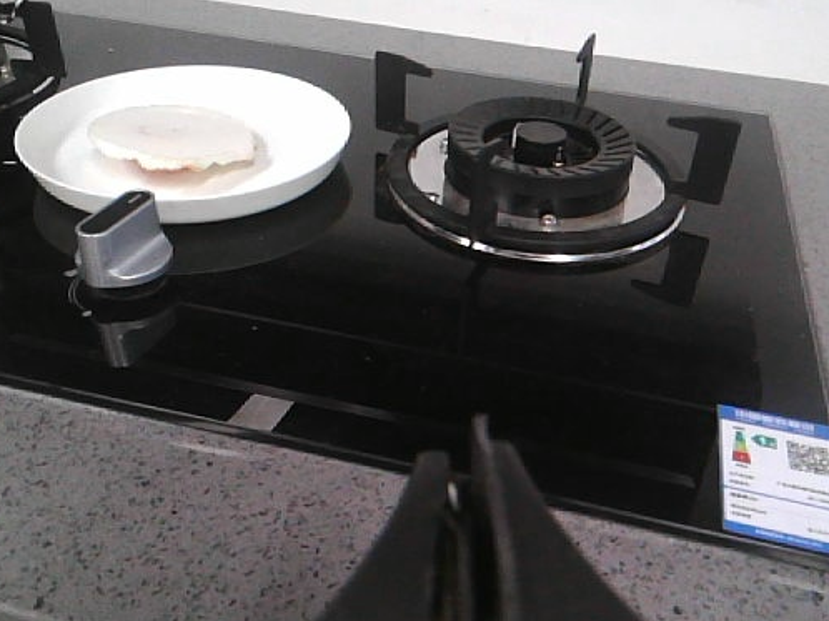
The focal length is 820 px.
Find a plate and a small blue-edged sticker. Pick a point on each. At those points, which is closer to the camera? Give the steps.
Plate: pixel (300, 124), depth ≈ 51.6 cm
Small blue-edged sticker: pixel (784, 493), depth ≈ 30.3 cm
Comparison: 30.3 < 51.6
Answer: small blue-edged sticker
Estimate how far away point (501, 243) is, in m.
0.424
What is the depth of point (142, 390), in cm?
32.8
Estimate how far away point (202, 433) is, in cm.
31.6
